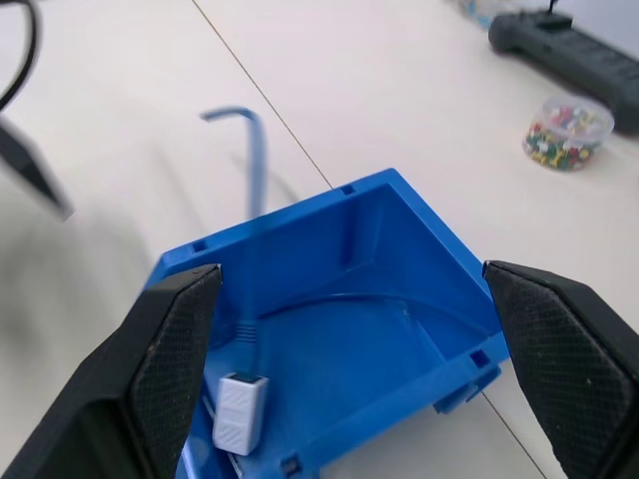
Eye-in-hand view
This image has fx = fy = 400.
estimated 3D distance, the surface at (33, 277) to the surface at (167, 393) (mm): 274
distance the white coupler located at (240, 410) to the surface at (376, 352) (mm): 89
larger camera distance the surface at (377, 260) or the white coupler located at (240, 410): surface at (377, 260)
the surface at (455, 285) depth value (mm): 205
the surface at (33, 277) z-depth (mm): 278
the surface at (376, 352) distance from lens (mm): 240
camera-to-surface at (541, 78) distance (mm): 457
